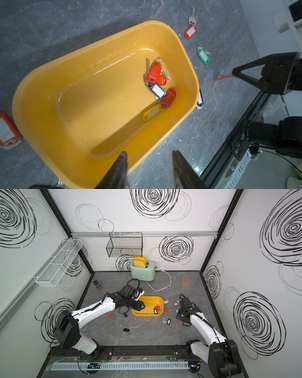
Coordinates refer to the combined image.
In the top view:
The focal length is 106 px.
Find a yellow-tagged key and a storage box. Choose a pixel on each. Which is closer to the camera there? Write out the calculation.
Yellow-tagged key: at (152, 112), depth ≈ 22.7 cm
Storage box: at (40, 98), depth ≈ 13.3 cm
Comparison: 13.3 < 22.7
Closer to the camera: storage box
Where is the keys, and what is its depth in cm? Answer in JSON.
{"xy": [154, 73], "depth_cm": 22.8}
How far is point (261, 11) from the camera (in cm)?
38.6
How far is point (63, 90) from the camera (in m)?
0.173
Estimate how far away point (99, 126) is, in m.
0.192
